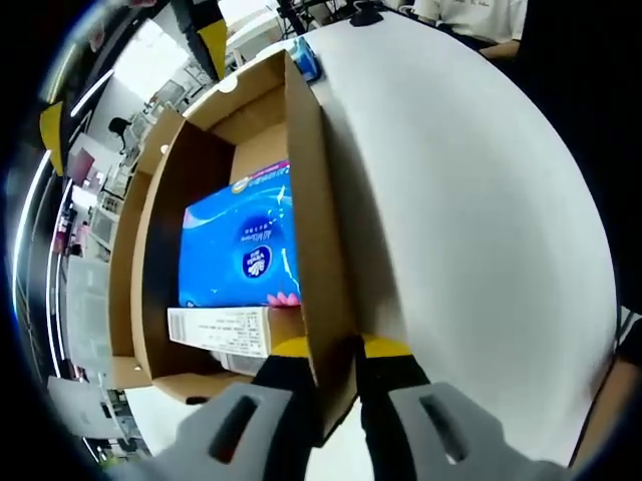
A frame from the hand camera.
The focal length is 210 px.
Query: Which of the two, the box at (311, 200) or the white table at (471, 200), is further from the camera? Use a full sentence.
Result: Between the box at (311, 200) and the white table at (471, 200), the more distant from the lens is the white table.
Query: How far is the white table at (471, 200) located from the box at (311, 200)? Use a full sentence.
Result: The distance of the white table at (471, 200) from the box at (311, 200) is about 13 cm.
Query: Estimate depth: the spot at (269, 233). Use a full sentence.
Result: Looking through the camera, the spot at (269, 233) is about 12 cm away.
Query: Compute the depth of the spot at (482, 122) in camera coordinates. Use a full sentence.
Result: The depth of the spot at (482, 122) is 15 cm.
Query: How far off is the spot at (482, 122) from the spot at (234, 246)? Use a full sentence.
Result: The vector from the spot at (234, 246) to the spot at (482, 122) has a length of 25 cm.
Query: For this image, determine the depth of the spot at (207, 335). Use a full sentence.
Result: The spot at (207, 335) appears at a camera distance of 11 cm.
